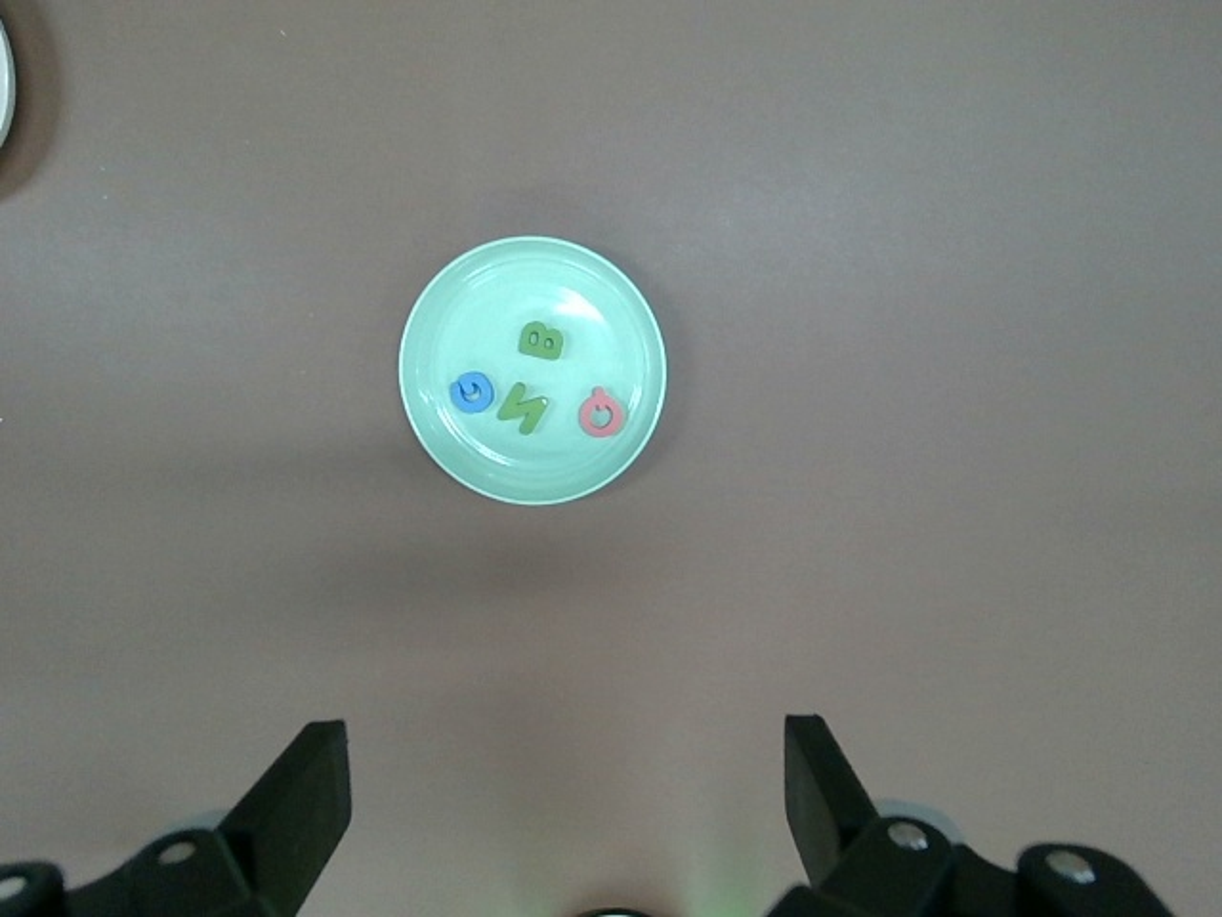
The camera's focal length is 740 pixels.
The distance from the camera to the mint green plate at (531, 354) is 56.6 centimeters.
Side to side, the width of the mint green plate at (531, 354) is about 19.7 centimeters.
